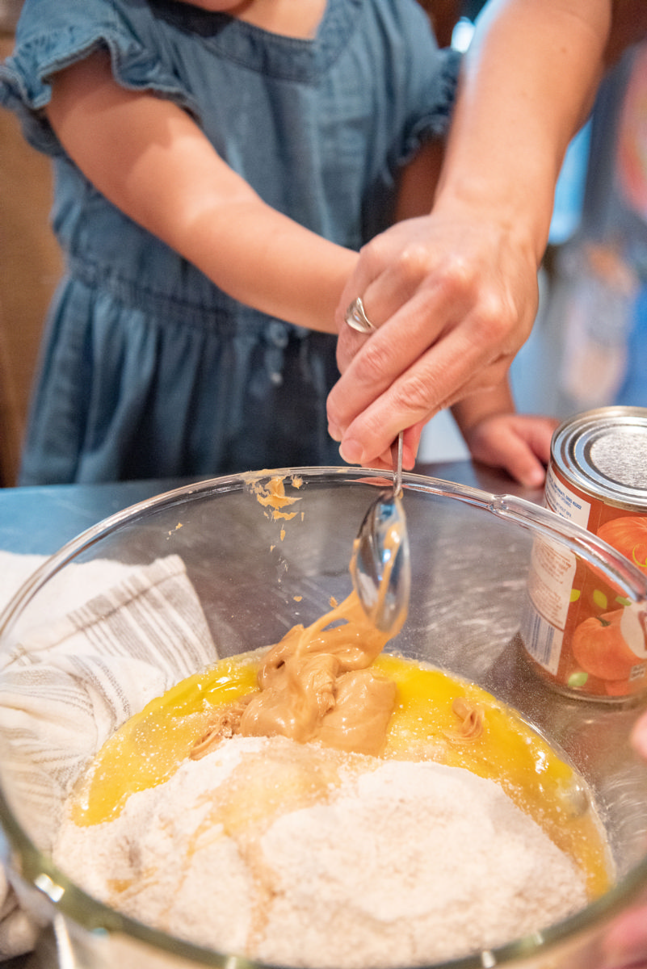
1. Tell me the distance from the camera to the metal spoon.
391 millimetres
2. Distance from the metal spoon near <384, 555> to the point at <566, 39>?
358 millimetres
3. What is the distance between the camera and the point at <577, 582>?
420 millimetres
